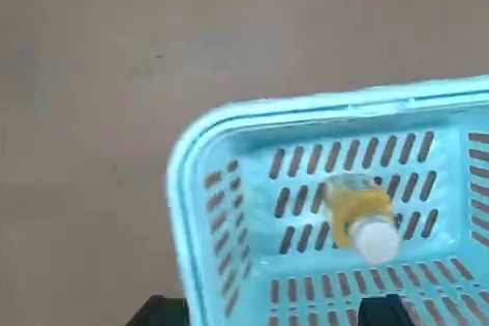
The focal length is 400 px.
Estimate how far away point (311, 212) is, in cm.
47.9
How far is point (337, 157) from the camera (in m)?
0.47
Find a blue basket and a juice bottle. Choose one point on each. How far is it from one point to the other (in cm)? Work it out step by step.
Blue basket: pixel (488, 164), depth ≈ 41.4 cm
Juice bottle: pixel (359, 205), depth ≈ 36.0 cm
Gap in the image plane ≈ 14.8 cm
Depth gap = 41.4 - 36.0 = 5.4 cm
Distance = √(gap in the image plane² + depth gap²) = √(14.8² + 5.4²) = 15.8 cm
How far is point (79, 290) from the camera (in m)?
0.49
